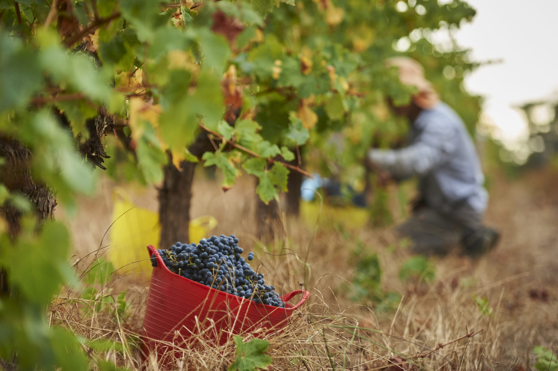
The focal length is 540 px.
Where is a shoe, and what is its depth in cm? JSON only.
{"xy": [480, 242], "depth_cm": 303.8}
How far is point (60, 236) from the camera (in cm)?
110.2
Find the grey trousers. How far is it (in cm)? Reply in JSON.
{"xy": [440, 228], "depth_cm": 318.1}
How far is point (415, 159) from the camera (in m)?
2.883
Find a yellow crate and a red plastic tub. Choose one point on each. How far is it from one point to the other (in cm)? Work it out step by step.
Yellow crate: pixel (142, 233), depth ~ 217.6 cm
Red plastic tub: pixel (203, 310), depth ~ 145.6 cm
Difference across the image ~ 37.6 cm
Depth difference = 217.6 - 145.6 = 72.0 cm
Straight-line distance = sqrt(difference across the image**2 + depth difference**2) = sqrt(37.6**2 + 72.0**2) = 81.2 cm
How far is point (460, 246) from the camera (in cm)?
308.0
